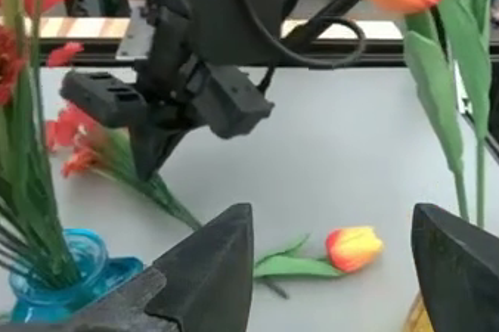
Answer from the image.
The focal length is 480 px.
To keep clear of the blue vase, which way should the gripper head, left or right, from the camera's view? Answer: right
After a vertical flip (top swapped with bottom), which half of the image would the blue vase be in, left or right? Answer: left
